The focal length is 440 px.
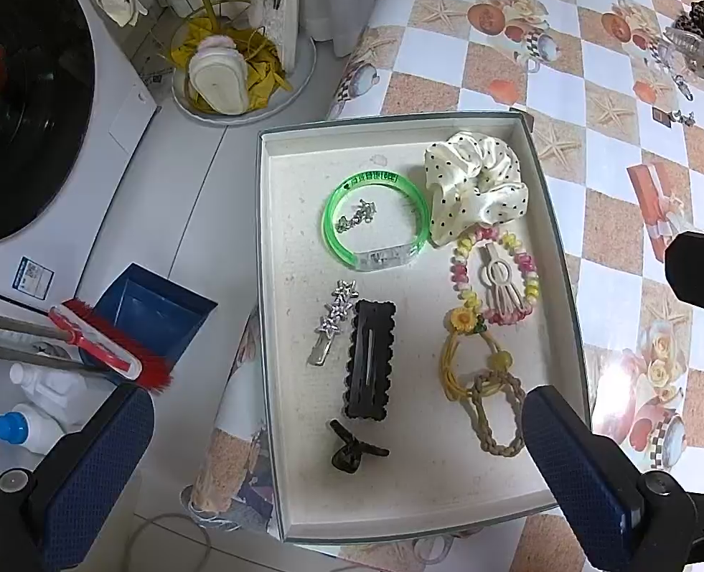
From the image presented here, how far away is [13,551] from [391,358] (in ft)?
0.879

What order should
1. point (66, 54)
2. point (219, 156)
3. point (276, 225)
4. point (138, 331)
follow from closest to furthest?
point (276, 225)
point (66, 54)
point (138, 331)
point (219, 156)

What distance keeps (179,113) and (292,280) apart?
92.9 cm

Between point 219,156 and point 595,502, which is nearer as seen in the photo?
point 595,502

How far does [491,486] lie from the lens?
10.98 inches

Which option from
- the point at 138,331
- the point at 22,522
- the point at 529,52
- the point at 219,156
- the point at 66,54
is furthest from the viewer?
the point at 219,156

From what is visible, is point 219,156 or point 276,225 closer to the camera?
point 276,225

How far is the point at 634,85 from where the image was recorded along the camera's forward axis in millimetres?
367

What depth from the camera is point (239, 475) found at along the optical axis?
0.949ft

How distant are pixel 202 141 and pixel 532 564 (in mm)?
1056

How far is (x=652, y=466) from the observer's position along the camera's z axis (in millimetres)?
276

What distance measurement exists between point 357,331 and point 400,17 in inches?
12.51

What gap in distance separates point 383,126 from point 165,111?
93.6cm

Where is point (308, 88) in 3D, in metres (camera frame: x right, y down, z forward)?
(-0.109, -0.498, 1.040)

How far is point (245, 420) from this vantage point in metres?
0.300

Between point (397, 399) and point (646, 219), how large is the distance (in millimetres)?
270

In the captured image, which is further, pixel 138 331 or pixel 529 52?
pixel 138 331

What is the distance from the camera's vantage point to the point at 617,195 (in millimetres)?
335

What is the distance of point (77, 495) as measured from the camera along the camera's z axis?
6.8 cm

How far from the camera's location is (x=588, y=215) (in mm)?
332

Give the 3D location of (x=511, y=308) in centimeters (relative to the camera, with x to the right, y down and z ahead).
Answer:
(11.3, 1.7, 30.0)

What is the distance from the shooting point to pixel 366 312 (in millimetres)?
305

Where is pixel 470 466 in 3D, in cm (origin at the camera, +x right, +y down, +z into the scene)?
(8.2, 12.5, 28.2)
